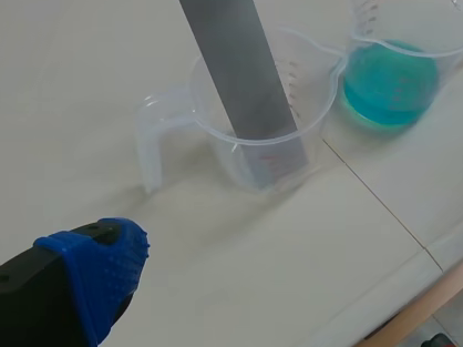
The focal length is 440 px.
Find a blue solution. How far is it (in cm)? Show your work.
Position in the image: (391, 85)
Edges: (345, 76), (430, 99)
Span in the image = sqrt((430 - 345)^2 + (99 - 76)^2) = 88 px
True span: about 6.9 cm
Depth = focal length * true span / span in the image = 440 * 6.9 / 88 = 34.5 cm
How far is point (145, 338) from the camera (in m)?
0.286
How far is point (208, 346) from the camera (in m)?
0.285
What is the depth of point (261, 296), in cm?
30.0
